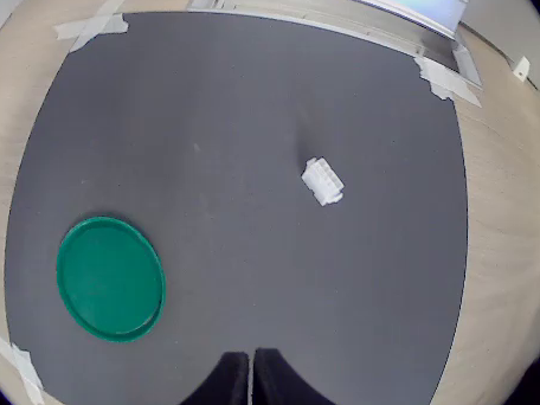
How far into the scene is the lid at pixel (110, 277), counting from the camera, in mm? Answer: It's about 191 millimetres away.
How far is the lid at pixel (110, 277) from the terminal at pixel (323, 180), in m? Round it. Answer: I get 0.15 metres.
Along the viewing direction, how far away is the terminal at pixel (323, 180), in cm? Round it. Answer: Approximately 20 centimetres.
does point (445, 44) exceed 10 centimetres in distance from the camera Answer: yes
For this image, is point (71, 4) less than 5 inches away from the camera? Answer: no
